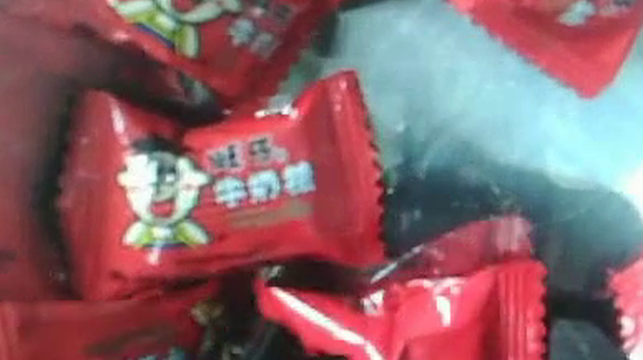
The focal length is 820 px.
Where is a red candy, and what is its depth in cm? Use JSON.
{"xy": [163, 203], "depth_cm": 10.6}
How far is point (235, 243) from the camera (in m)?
0.108
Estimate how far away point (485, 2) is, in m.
0.109
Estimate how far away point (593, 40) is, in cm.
11.5
